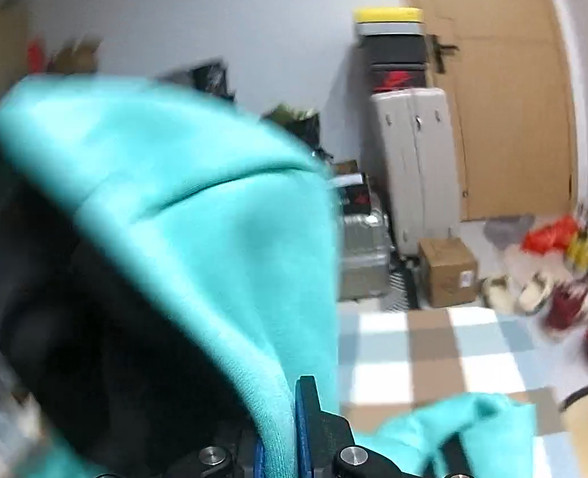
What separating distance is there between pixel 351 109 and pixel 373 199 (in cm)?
67.8

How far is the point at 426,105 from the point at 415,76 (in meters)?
0.171

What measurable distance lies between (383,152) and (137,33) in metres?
1.486

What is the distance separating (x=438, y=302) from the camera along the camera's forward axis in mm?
1080

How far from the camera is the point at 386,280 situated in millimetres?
1156

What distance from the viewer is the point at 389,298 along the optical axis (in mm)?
1160

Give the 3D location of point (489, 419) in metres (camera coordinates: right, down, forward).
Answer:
(0.144, 0.123, 0.200)

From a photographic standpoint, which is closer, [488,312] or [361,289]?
[488,312]

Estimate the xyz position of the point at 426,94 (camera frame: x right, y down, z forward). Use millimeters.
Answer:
(470, -531, 1122)

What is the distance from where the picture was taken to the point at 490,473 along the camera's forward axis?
16.3 centimetres

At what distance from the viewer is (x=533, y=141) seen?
1502mm

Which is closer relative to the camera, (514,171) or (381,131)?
(381,131)

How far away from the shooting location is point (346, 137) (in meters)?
1.679

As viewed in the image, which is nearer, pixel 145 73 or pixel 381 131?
pixel 381 131

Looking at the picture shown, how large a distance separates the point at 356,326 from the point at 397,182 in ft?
3.054

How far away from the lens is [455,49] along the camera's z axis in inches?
56.25

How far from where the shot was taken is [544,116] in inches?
56.62

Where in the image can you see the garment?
(182,220)
